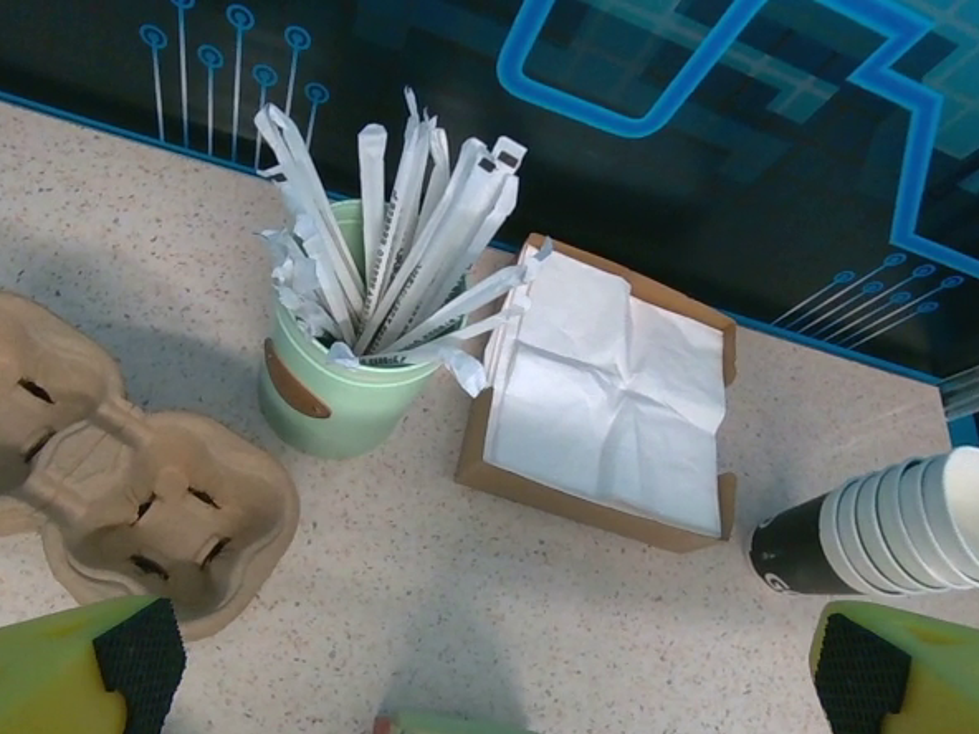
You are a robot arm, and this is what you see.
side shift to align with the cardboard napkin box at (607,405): Right: 90mm
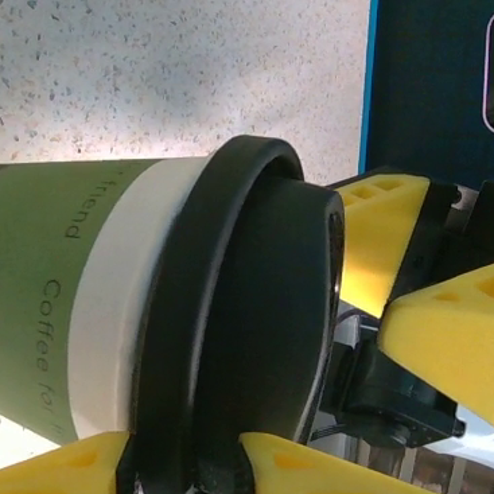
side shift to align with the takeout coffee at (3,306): Left: 37mm
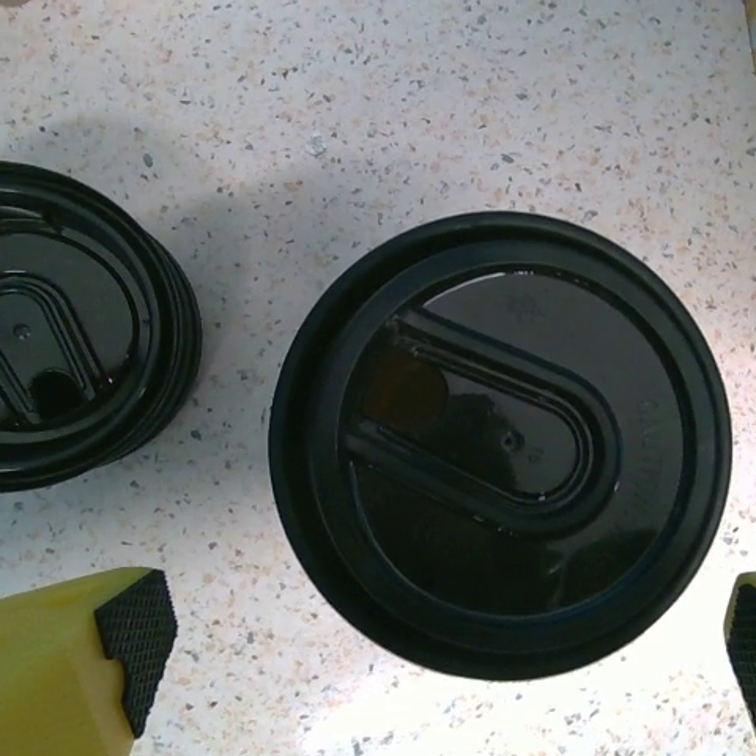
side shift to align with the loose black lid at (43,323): Left: 120mm
